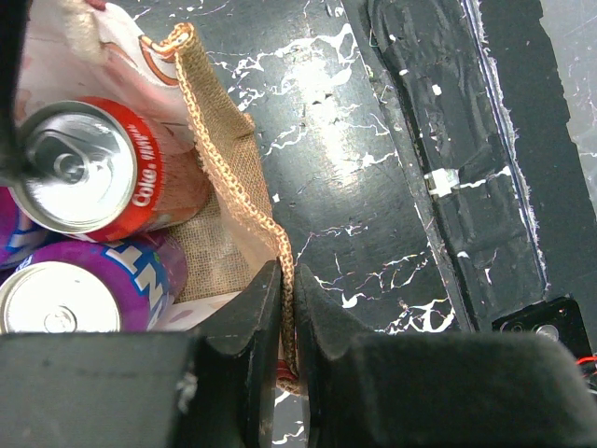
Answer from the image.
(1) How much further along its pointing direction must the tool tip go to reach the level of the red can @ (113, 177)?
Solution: Roughly 0.9 inches
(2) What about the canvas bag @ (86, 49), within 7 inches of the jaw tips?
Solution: Yes
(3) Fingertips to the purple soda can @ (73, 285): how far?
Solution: Roughly 3.6 inches
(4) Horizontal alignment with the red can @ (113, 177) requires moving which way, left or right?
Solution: Left
